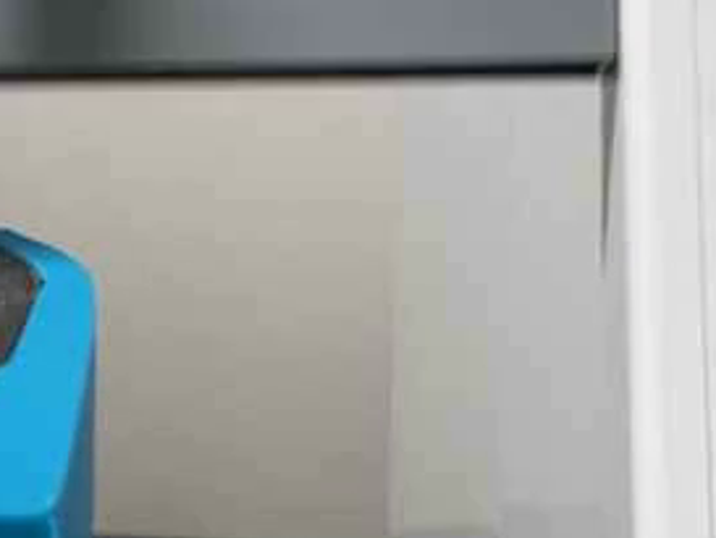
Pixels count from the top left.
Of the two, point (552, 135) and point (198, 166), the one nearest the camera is point (552, 135).
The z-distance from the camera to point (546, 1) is 19 centimeters.
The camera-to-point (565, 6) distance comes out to 19 centimeters.
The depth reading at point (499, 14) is 20 centimeters.
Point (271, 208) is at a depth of 87 centimeters.
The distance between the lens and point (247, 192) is 87 centimeters.
